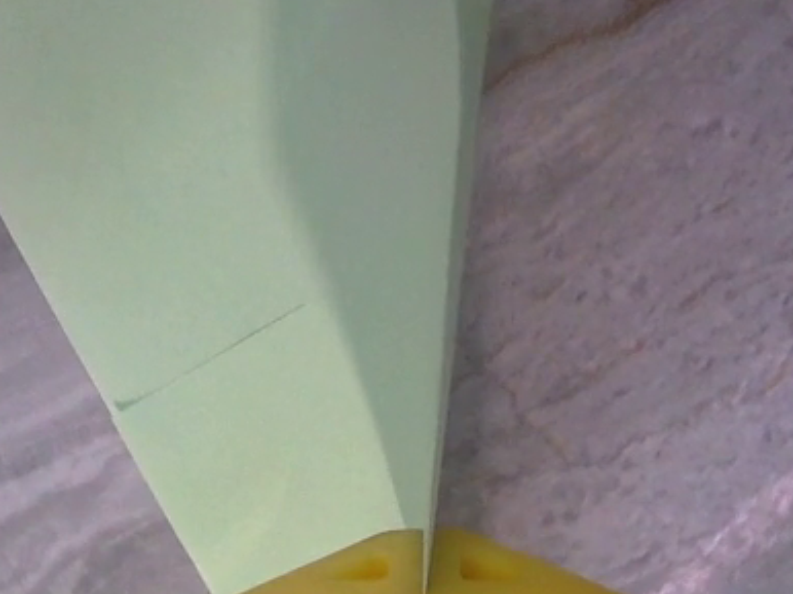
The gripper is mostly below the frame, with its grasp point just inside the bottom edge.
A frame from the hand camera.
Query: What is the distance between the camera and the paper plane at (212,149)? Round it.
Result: Roughly 5 inches from the viewpoint.
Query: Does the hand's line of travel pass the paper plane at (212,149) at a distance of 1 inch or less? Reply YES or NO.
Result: NO
